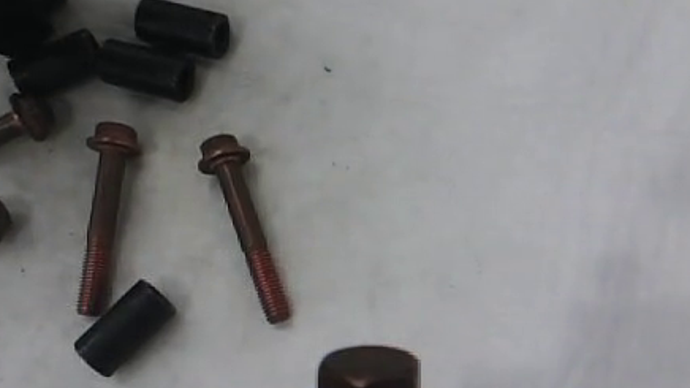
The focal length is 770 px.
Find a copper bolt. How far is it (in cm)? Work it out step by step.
Pixel: (116, 140)
Edge pixels: (104, 310), (115, 124)
Apparent size = sqrt((115 - 104)^2 + (310 - 124)^2) = 186 px
Actual size ≈ 7.0 cm
Depth = focal length * actual size / apparent size = 770 * 7.0 / 186 = 29.0 cm
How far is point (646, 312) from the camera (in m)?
0.28
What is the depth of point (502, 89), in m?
0.30
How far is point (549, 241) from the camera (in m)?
0.29
